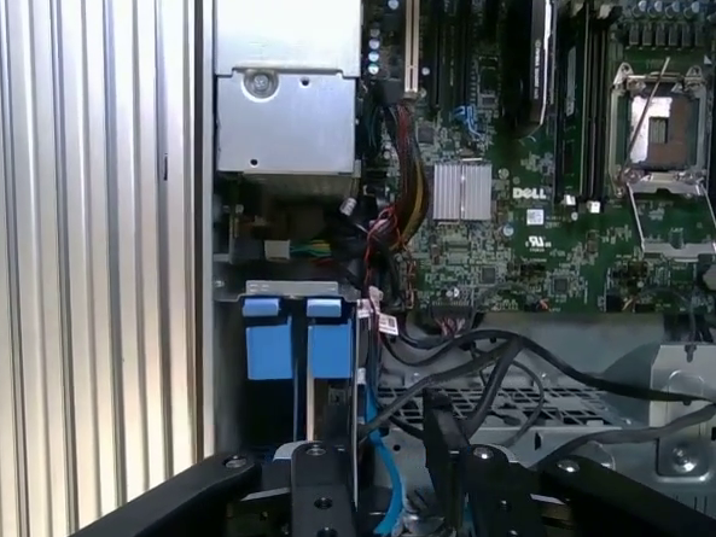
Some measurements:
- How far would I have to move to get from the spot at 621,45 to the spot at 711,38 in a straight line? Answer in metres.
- roughly 0.071 metres
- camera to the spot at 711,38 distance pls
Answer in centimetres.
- Depth: 37.0 centimetres.
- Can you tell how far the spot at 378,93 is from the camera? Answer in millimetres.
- I'd estimate 302 millimetres.
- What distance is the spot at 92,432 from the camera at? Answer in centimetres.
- The depth is 37.3 centimetres.
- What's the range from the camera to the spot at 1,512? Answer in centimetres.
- About 36.9 centimetres.
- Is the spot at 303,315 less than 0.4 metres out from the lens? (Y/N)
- Y.
